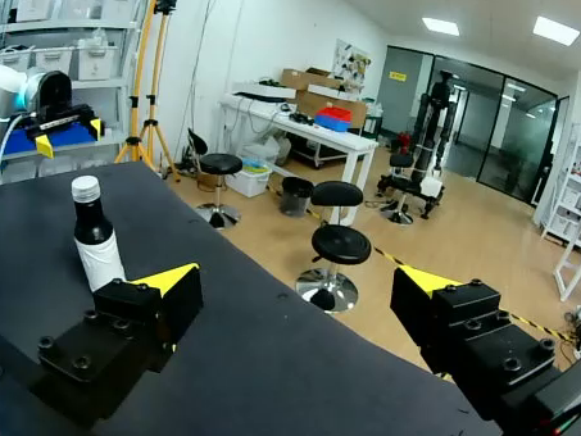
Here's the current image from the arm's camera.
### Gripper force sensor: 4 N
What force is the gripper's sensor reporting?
4 N

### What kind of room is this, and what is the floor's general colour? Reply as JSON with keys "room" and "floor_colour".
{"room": "workshop or lab", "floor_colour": "tan"}

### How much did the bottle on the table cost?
The photo doesn't show what the bottle cost, so I can't tell.

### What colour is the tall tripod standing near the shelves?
The tripod is yellow-orange.

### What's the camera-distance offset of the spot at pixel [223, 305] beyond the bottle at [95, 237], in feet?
about 0.4ft

